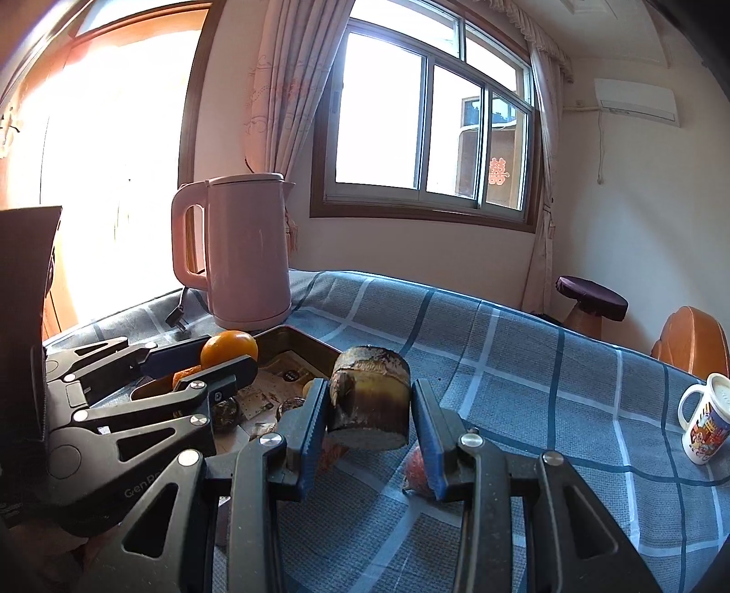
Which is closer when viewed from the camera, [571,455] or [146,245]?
[571,455]

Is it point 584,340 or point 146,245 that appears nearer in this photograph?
point 584,340

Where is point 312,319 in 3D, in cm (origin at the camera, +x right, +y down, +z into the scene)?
(-8.8, 0.8, 43.5)

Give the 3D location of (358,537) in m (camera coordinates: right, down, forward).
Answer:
(-0.006, 0.149, 0.143)

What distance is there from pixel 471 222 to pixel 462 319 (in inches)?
55.09

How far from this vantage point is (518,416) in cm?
25.8

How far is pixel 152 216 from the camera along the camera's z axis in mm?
825

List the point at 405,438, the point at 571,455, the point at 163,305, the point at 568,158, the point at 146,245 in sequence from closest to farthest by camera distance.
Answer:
1. the point at 405,438
2. the point at 571,455
3. the point at 163,305
4. the point at 146,245
5. the point at 568,158

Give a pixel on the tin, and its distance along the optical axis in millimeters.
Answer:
(307, 349), 306 millimeters

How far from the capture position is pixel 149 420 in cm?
8.3

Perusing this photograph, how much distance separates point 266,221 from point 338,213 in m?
0.845

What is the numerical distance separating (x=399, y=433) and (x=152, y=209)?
3.990 ft

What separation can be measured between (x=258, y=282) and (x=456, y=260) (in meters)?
1.435

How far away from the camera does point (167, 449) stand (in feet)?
0.230

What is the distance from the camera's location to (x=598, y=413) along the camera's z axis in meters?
0.244

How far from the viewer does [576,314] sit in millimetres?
1583

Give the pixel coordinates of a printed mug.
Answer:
(705, 420)

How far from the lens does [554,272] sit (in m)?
2.092

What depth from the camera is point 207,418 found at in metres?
0.090
